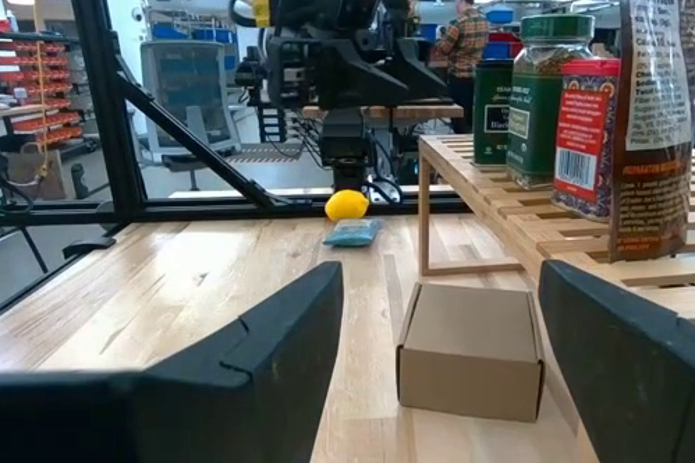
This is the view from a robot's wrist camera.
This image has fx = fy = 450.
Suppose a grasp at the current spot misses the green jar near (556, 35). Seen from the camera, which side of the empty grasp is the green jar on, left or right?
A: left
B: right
B
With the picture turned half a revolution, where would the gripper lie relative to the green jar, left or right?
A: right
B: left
A
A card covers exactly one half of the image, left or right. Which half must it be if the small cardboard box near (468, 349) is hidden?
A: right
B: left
A
